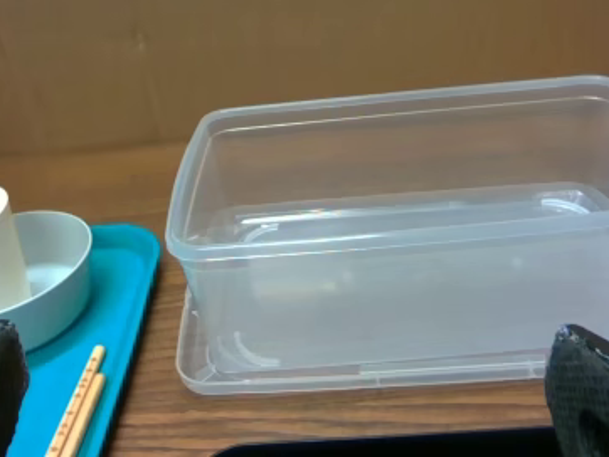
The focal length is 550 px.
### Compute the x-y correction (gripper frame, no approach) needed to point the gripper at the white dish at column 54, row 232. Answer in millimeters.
left: 177 mm and down: 159 mm

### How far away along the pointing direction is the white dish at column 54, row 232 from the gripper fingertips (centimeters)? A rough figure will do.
about 28 cm

